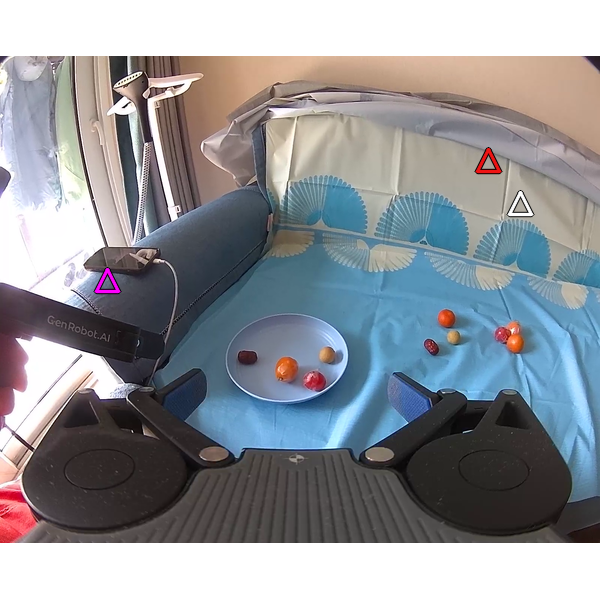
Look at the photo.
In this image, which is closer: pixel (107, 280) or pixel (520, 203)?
Pixel (107, 280).
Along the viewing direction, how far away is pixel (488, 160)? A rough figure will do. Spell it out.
Fifty-five centimetres.
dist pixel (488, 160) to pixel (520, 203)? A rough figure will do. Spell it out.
Fifteen centimetres.
